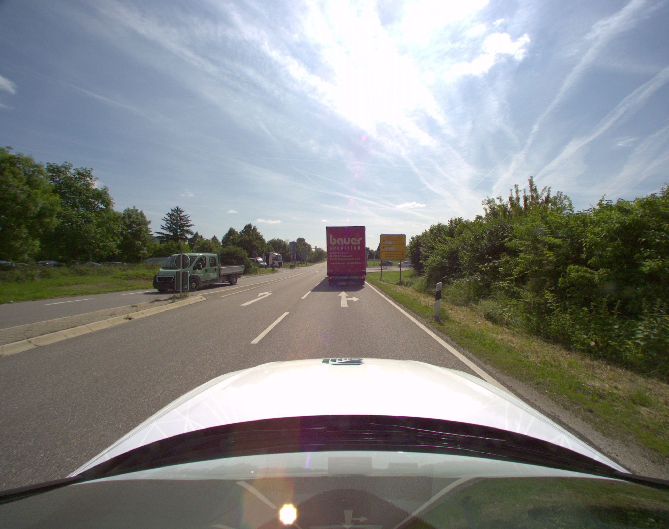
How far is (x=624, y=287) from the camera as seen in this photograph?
510 cm

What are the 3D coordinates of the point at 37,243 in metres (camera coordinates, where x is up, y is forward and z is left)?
(1.18, 15.41, 18.61)

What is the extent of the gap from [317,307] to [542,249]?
285 inches

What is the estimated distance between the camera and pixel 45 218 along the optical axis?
47.5ft

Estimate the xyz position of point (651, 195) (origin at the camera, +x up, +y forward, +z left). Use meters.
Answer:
(1.37, 5.17, -6.45)

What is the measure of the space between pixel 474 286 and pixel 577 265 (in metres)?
4.04

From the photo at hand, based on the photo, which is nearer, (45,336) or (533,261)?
(45,336)

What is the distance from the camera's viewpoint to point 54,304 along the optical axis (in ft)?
32.1

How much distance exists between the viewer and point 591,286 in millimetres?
5814

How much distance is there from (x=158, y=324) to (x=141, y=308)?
1915 mm

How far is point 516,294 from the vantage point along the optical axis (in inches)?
342

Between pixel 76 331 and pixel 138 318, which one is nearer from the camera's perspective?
pixel 76 331

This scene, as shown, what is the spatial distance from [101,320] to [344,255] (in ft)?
39.7

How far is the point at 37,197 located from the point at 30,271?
4208 millimetres

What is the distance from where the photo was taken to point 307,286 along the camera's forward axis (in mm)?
16484

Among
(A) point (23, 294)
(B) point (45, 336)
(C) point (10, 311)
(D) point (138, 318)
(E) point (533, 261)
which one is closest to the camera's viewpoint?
(B) point (45, 336)

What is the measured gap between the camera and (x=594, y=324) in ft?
16.6

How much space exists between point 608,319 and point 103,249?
3185cm

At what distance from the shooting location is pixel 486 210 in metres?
17.7

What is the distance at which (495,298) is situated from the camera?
31.6ft

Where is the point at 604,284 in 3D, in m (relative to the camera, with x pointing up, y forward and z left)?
(-0.46, 5.41, -5.72)

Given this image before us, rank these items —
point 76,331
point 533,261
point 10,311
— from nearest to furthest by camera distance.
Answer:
point 76,331 → point 533,261 → point 10,311

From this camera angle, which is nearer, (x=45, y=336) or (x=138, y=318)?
(x=45, y=336)
